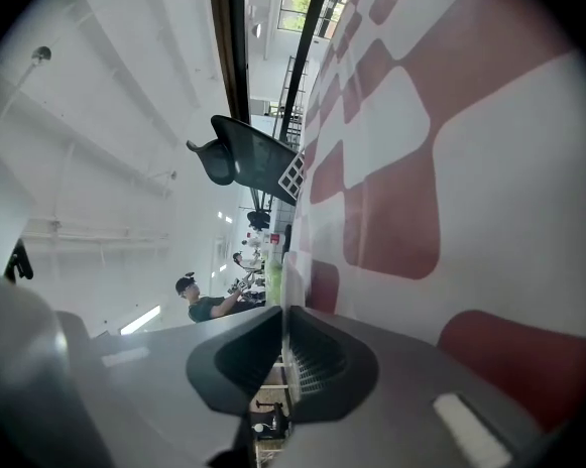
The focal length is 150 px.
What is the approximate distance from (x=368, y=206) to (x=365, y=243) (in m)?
0.028

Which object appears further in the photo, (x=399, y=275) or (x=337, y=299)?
(x=337, y=299)

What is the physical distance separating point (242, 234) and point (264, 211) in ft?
8.747

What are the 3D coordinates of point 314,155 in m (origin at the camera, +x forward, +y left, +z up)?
(0.271, -0.041, 0.149)

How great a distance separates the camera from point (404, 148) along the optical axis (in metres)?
0.073

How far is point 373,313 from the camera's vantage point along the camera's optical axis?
3.36 inches

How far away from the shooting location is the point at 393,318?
0.069m

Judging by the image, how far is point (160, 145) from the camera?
2605 millimetres

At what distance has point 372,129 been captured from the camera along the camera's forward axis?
104mm

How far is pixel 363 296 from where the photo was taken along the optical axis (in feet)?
0.325

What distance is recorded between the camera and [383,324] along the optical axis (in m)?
0.075

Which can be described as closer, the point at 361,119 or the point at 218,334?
the point at 218,334

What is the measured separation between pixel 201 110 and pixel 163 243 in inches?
157.28

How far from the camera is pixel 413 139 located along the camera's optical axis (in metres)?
0.066

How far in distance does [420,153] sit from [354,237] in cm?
7.8

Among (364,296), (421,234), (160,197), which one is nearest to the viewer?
(421,234)

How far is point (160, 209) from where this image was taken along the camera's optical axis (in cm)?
299.1

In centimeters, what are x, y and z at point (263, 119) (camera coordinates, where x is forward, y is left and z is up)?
(456.5, 100.3, 400.7)

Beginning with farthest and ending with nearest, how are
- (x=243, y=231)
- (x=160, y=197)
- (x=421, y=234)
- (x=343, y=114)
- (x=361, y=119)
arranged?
(x=243, y=231)
(x=160, y=197)
(x=343, y=114)
(x=361, y=119)
(x=421, y=234)

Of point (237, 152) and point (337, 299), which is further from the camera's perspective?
point (237, 152)

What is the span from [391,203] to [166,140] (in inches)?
184.03

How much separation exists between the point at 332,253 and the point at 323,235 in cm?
3.8

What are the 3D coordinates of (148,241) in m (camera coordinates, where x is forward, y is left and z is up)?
(2.723, 3.320, -0.170)
